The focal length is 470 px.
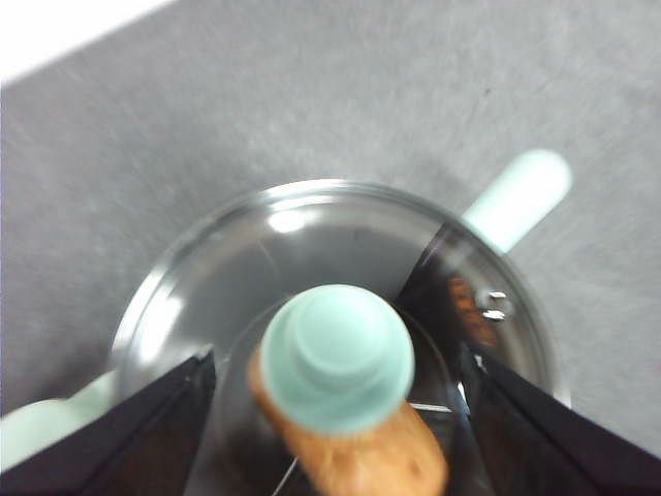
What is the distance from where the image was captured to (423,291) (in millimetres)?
200

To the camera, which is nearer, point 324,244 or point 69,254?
point 324,244

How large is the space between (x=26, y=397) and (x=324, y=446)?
0.24 meters

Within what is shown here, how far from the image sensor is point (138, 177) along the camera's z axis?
37.6cm

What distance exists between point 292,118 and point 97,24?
214mm

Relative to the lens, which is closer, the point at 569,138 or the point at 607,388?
the point at 607,388

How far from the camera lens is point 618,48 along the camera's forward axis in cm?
44.8

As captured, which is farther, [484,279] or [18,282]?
[18,282]

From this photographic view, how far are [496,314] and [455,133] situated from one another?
256 millimetres

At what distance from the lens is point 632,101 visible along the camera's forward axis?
1.370 feet

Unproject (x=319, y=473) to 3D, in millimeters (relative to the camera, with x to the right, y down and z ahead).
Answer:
(-7, 80, 166)

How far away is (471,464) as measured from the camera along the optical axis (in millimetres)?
174

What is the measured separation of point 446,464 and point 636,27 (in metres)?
0.48

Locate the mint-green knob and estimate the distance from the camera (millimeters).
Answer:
(338, 358), 129 millimeters

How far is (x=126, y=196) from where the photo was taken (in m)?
0.37

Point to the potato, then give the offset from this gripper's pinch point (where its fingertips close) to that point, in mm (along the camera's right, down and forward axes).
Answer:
(357, 456), offset (6, 43, 41)

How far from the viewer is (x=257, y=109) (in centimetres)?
41.0

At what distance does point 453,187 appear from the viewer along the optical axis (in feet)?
1.24

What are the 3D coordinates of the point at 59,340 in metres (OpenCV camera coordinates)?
(-0.188, 0.062, 0.317)
